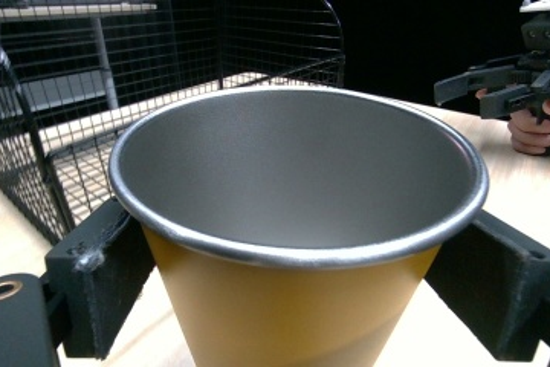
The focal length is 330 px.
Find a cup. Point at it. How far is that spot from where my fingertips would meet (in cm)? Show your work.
Where the fingertips would meet: pixel (283, 202), depth ~ 11.2 cm
Cup: pixel (300, 190), depth ~ 11.4 cm
Ahead = object depth - fingertip depth = 11.4 - 11.2 = 0.2 cm
Right of the fingertips ~ 0.6 cm
Down from the fingertips ~ -0.4 cm
Straight-line distance = sqrt(ahead**2 + right**2 + down**2) = sqrt(0.2**2 + 0.6**2 + (-0.4)**2) = 0.7 cm
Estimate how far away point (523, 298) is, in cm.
6.3
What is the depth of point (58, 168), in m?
0.356
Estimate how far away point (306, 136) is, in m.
0.101
